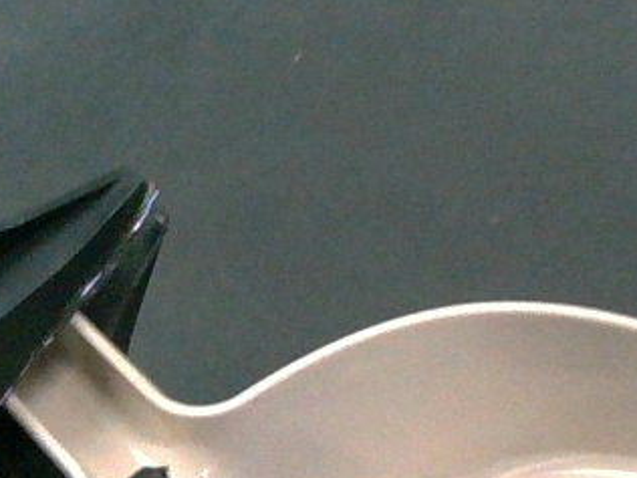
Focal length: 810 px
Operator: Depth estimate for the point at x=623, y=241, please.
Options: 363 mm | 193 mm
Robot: 363 mm
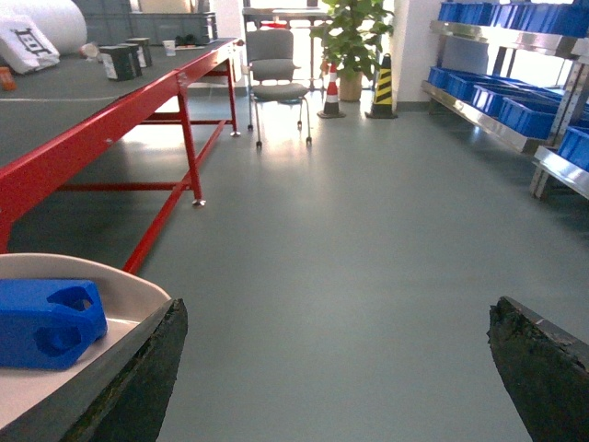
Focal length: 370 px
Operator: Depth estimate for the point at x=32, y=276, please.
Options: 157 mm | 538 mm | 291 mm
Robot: 291 mm
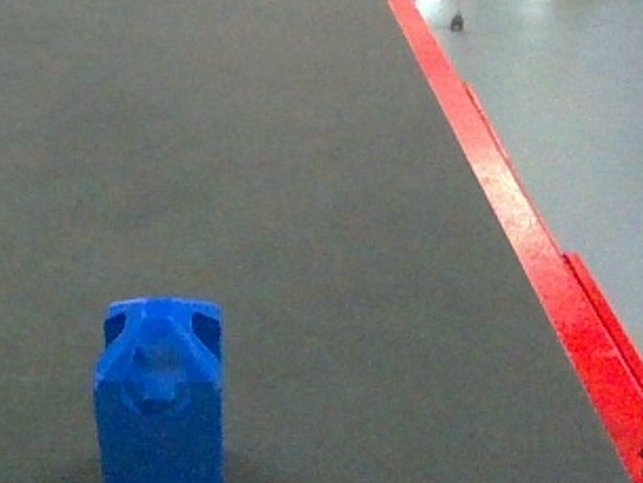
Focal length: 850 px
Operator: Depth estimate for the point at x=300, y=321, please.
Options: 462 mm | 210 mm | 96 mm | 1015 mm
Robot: 462 mm
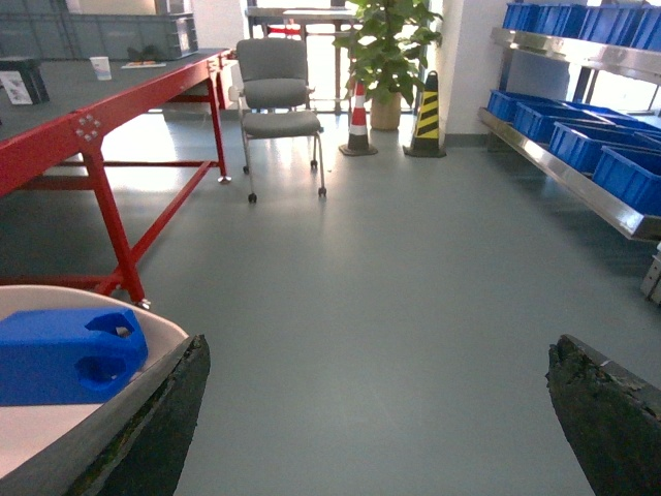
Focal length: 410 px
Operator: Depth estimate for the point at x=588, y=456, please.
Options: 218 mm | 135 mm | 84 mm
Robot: 84 mm
